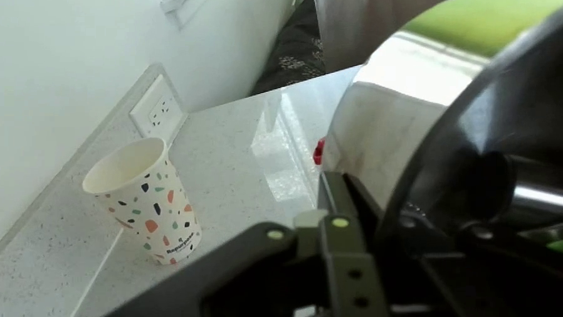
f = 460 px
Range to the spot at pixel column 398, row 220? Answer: 126 millimetres
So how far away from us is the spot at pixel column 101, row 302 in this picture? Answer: 477 millimetres
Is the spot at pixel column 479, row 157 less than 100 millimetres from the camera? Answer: no
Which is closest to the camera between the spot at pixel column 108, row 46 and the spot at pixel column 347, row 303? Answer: the spot at pixel column 347, row 303
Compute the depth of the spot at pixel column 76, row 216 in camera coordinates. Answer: 507 millimetres
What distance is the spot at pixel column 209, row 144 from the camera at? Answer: 686 millimetres
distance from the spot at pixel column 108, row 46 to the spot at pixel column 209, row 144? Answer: 206 millimetres
